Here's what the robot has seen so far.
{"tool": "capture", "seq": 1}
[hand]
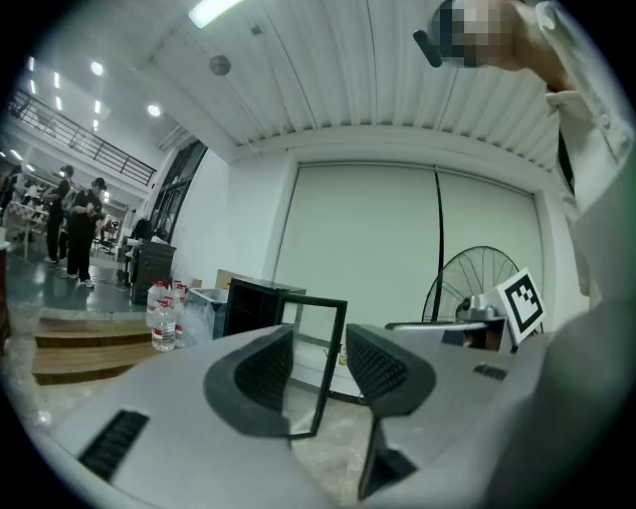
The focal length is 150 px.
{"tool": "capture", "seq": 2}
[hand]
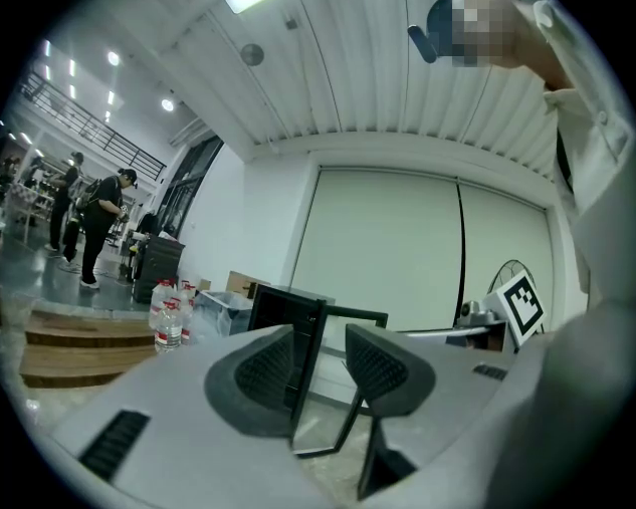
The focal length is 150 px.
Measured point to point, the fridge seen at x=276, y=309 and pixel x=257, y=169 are 2.05 metres apart.
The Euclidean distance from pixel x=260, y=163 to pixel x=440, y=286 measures 2.73 metres.
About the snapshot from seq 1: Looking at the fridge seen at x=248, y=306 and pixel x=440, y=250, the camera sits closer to the fridge seen at x=248, y=306.
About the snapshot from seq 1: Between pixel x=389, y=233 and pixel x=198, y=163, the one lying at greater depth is pixel x=198, y=163.
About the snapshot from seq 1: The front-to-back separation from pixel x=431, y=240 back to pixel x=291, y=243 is 0.41 metres.
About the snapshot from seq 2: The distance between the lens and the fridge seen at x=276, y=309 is 0.89 metres.
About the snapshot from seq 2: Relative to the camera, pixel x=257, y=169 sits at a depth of 1.97 metres.
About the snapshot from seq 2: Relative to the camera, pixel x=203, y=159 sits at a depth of 3.43 metres.
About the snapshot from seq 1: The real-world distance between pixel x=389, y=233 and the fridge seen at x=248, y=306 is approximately 1.41 metres.
